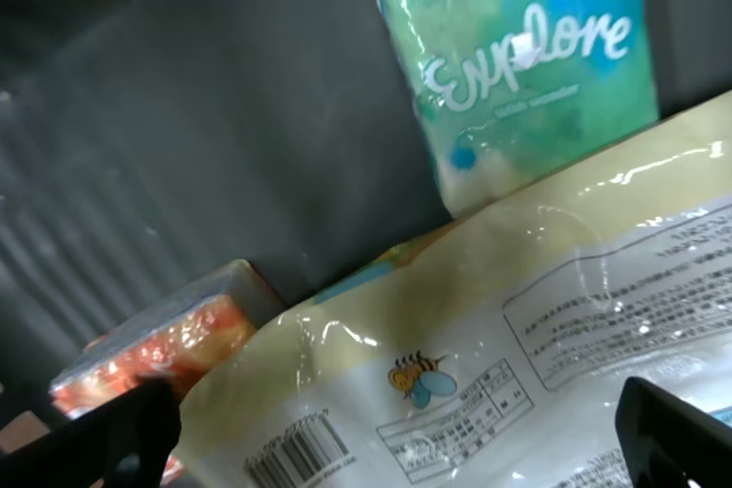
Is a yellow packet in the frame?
yes

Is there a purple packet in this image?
no

